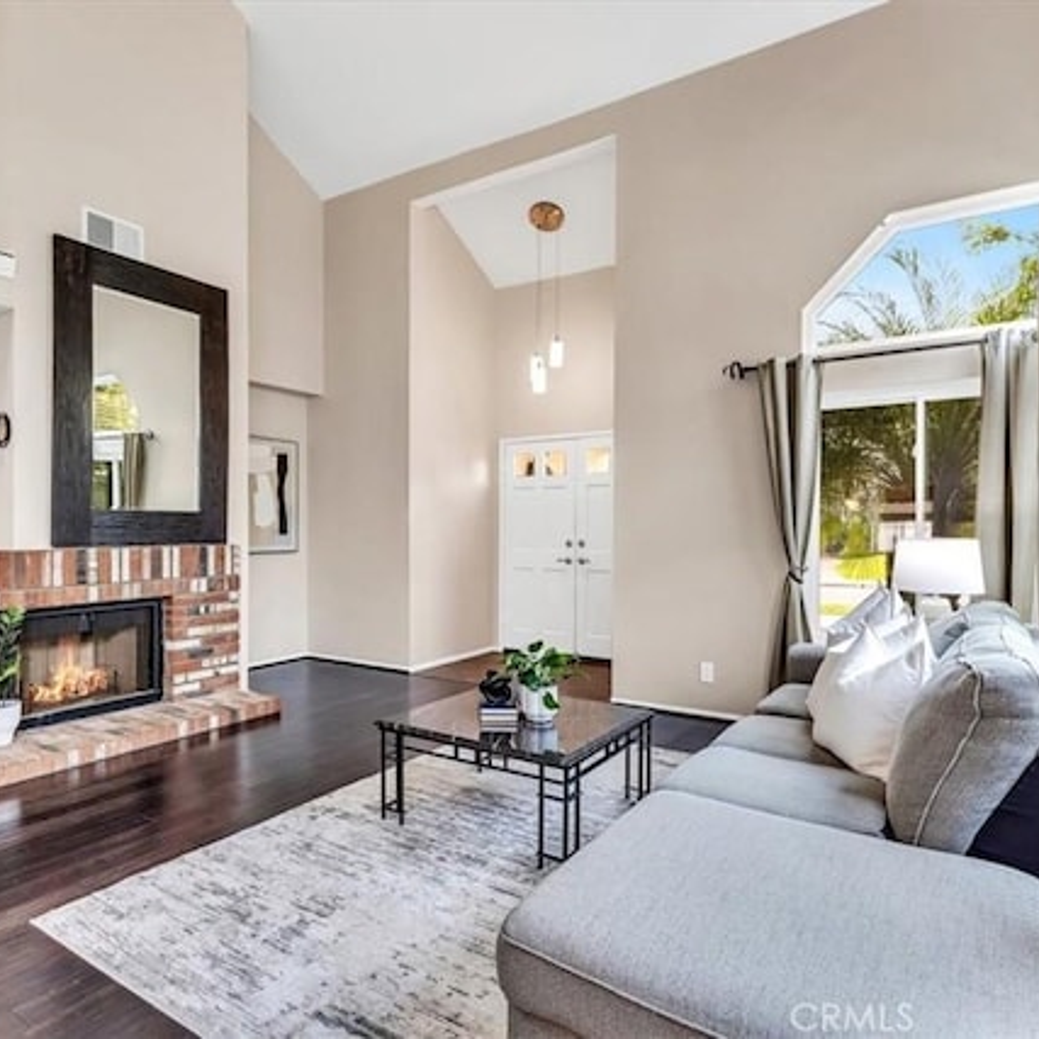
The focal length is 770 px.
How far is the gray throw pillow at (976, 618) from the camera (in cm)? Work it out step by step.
Endpoints: (931, 645), (1017, 611)
Actual size ≈ 36.0 cm
Apparent size = sqrt((1017 - 931)^2 + (645 - 611)^2) = 92 px
Depth = focal length * actual size / apparent size = 770 * 36.0 / 92 = 301.3 cm
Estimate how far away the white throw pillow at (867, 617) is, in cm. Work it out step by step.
Endpoints: (826, 634), (903, 599)
Actual size ≈ 37.1 cm
Apparent size = sqrt((903 - 826)^2 + (634 - 599)^2) = 85 px
Depth = focal length * actual size / apparent size = 770 * 37.1 / 85 = 336.1 cm
